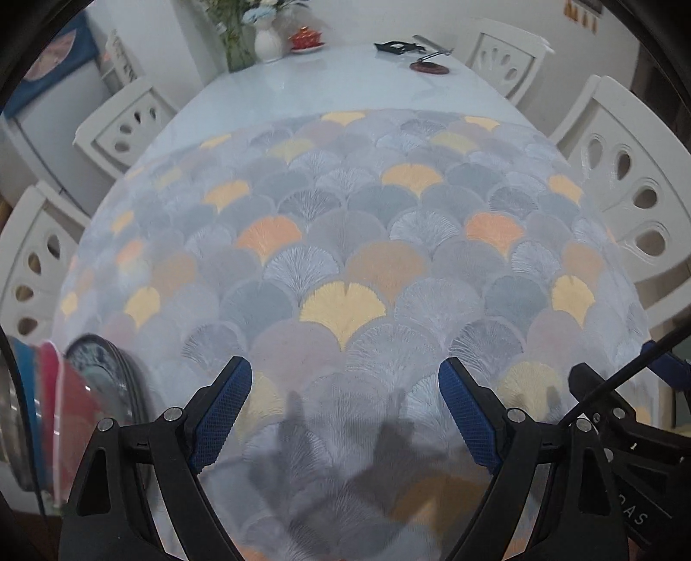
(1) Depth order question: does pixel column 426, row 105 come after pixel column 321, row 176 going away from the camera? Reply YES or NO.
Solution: YES.
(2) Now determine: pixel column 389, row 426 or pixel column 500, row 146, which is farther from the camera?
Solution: Pixel column 500, row 146.
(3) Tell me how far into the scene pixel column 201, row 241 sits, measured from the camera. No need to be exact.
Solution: About 23cm.
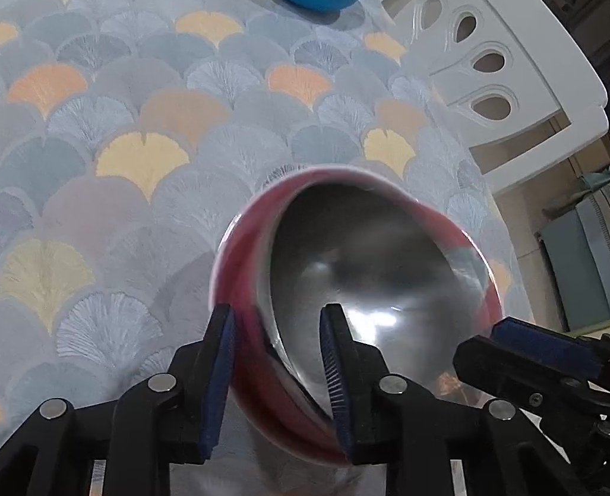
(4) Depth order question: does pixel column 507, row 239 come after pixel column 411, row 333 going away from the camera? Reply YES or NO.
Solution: YES.
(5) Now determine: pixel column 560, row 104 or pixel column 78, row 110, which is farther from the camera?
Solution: Pixel column 560, row 104.
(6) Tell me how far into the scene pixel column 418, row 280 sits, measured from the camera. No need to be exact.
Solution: About 17cm.
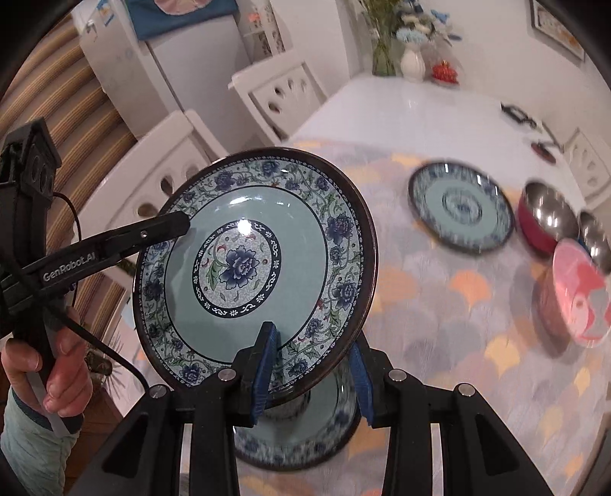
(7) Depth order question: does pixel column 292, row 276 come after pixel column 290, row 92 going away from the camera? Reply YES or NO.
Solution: NO.
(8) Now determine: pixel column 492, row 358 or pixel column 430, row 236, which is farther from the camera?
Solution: Pixel column 430, row 236.
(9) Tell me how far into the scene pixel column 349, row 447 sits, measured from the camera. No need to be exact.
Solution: About 18cm.
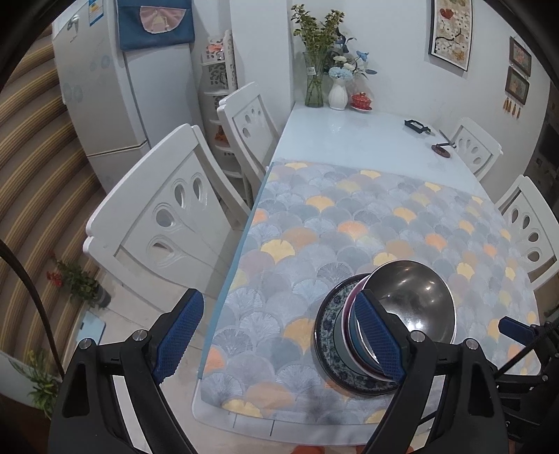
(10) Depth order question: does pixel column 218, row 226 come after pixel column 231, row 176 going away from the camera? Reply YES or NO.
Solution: NO.
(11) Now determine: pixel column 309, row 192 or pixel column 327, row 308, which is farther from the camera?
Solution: Pixel column 309, row 192.
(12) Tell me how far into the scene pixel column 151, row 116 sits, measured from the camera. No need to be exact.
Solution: About 70cm.
